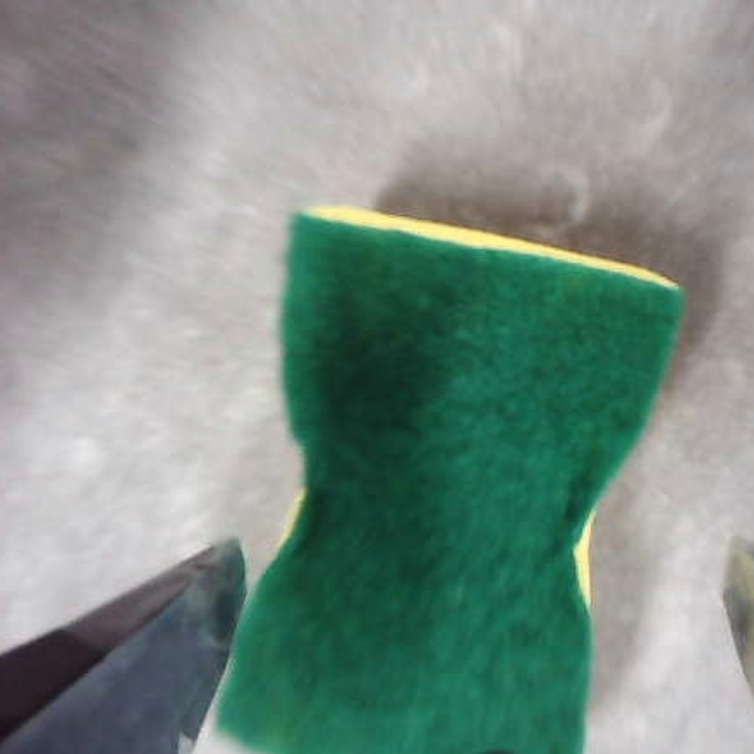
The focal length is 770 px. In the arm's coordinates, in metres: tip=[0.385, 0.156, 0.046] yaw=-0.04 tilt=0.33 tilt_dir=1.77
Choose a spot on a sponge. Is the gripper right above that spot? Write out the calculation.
Sponge: pixel (457, 517)
Spot straight below the gripper: (485, 559)
Gap right in the image ≈ -0.004 m
Gap up in the image ≈ 0.008 m
Image right, in the arm's axes = (cos(yaw), sin(yaw)) = (cos(-0.04), sin(-0.04)) = (0.999, -0.040)
Image up, in the arm's axes = (-sin(yaw), cos(yaw)) = (0.040, 0.999)
Move = gap right × image right + gap up × image up = -0.004 × (0.999, -0.040) + 0.008 × (0.040, 0.999) = (-0.004, 0.008) m
New position = tip + move = (0.385, 0.156) + (-0.004, 0.008) = (0.381, 0.164) m
Distance to move = √((-0.004)² + 0.008²) = 0.009 m
Lined up (within 0.02 m)? 0.009 < 0.02, so yes
